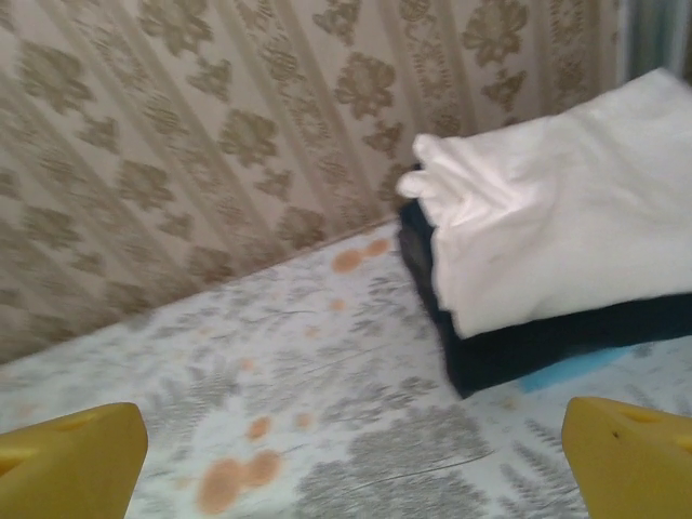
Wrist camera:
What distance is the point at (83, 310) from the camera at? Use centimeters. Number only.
61.4

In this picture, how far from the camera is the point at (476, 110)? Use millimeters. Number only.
475

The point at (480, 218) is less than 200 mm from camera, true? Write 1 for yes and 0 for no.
0

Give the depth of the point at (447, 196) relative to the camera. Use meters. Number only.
0.354

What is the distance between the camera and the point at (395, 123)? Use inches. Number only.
18.8

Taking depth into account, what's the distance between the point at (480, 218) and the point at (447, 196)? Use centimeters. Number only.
3.9

